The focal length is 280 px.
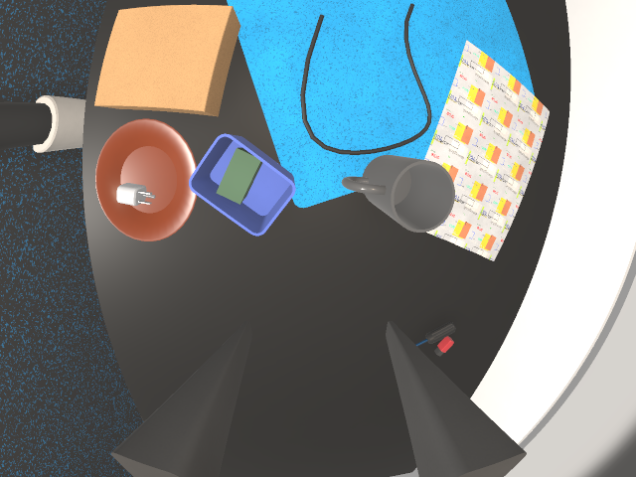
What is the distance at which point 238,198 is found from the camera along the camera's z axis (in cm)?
29.1

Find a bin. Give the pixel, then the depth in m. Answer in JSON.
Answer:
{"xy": [258, 193], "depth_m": 0.339}

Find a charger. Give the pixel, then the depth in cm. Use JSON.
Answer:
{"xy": [133, 194], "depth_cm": 28.8}

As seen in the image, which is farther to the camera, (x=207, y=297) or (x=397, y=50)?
(x=207, y=297)

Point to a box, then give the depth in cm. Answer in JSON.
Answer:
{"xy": [169, 59], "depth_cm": 22.3}

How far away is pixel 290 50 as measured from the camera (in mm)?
285

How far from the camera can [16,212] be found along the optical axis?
0.236 m

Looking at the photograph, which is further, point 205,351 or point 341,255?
point 205,351

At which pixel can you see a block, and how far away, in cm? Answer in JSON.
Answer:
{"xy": [239, 176], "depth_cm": 28.3}

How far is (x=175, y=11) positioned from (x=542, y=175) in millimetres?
597

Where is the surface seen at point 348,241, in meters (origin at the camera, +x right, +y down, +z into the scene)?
(0.041, 0.005, 0.377)

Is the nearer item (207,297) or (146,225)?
(146,225)

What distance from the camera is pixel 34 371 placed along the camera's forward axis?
0.822 feet

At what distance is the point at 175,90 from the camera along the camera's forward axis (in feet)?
0.774

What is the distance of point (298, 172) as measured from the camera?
0.338 meters

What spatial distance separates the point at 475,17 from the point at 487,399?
0.895 meters

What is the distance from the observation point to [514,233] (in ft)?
1.328

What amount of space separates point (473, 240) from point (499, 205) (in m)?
0.075

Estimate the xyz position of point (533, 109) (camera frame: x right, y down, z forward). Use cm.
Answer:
(36.1, -21.6, 33.3)

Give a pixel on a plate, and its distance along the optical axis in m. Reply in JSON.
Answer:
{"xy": [151, 168], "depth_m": 0.311}

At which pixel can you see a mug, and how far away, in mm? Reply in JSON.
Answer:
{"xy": [413, 191], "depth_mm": 343}

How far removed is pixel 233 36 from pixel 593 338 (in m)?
0.783

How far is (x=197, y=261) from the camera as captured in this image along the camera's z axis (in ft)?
1.194
